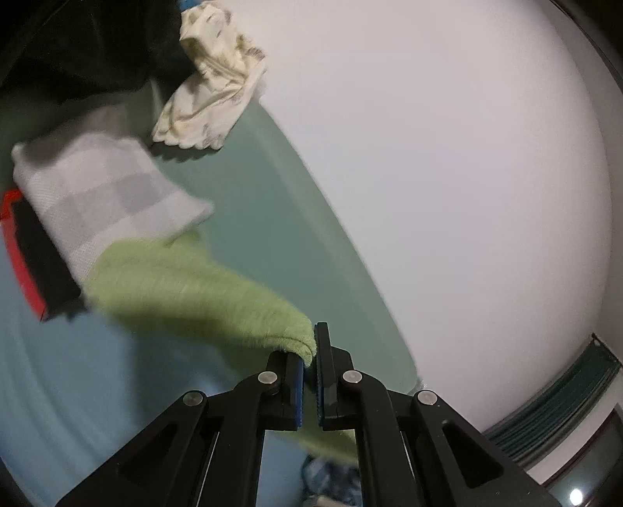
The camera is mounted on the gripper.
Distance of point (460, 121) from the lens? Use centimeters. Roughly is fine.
I'd say 45 cm.

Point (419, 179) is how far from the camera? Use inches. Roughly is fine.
Its depth is about 20 in.

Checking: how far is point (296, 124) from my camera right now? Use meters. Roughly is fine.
Around 0.47 m.

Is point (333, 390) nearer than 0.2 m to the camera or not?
yes

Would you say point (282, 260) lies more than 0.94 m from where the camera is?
no

